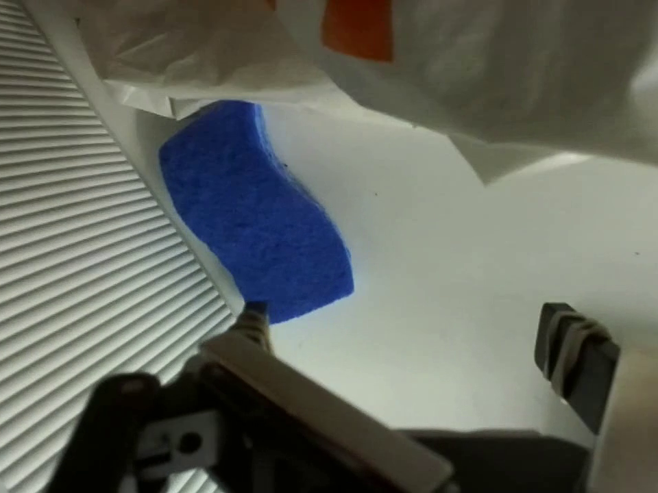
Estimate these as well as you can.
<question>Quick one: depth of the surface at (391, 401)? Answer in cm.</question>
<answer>27.7 centimetres, roughly.</answer>
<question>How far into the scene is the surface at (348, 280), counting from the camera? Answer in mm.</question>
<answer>Around 255 millimetres.</answer>
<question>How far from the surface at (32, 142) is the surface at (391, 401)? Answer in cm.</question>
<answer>Around 22.8 centimetres.</answer>
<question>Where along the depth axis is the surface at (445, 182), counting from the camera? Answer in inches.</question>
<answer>9.2 inches, roughly.</answer>
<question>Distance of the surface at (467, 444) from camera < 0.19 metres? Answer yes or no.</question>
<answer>Yes</answer>
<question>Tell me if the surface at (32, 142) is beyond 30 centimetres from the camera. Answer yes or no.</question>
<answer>No</answer>
